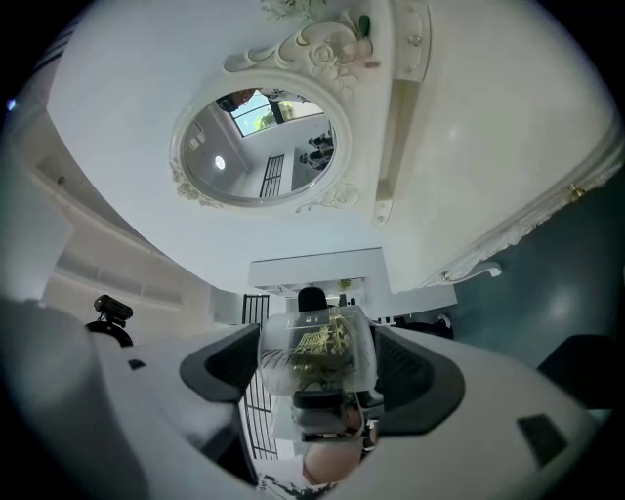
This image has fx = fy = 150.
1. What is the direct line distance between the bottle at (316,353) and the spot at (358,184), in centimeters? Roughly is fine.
I'd say 62 centimeters.
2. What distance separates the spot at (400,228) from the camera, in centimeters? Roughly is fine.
Its depth is about 50 centimeters.
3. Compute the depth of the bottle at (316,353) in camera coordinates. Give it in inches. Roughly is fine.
The camera is 3 inches from the bottle at (316,353).
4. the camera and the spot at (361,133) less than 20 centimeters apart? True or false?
false
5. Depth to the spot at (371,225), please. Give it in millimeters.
About 648 millimeters from the camera.
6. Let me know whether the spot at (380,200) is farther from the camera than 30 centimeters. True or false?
true
